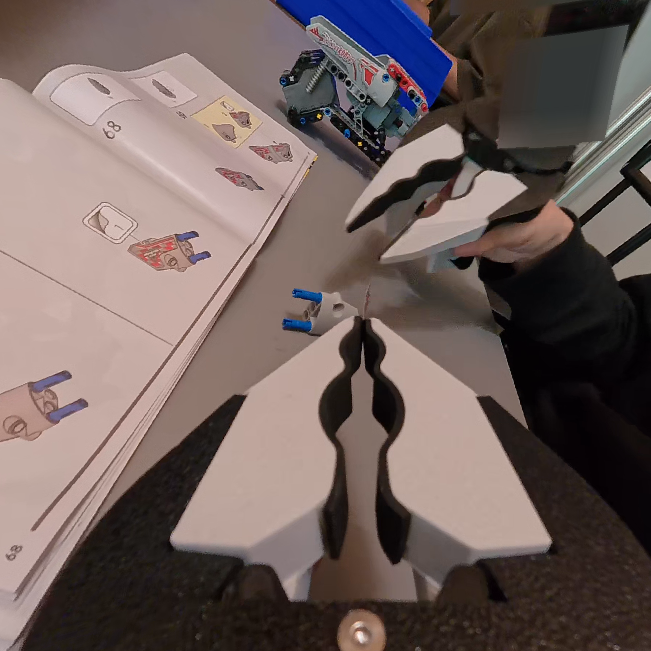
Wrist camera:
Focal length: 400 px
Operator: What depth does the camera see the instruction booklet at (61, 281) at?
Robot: 16.8 cm
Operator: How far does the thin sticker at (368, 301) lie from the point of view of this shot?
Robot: 29.2 cm
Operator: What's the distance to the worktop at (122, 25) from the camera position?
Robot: 33.7 cm
